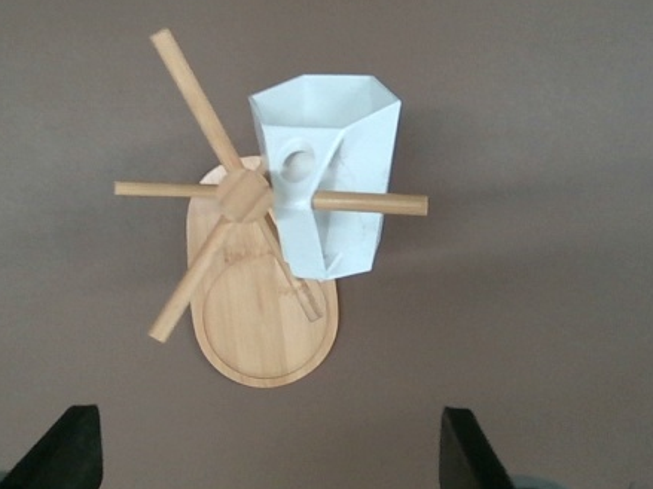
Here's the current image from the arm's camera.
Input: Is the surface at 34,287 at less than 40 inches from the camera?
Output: yes
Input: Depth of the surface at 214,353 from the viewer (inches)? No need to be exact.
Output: about 22 inches
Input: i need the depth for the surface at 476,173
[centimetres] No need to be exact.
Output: about 57 centimetres
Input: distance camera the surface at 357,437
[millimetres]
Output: about 581 millimetres
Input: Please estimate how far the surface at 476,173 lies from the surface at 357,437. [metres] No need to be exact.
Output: about 0.29 metres
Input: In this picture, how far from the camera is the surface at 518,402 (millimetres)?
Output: about 595 millimetres
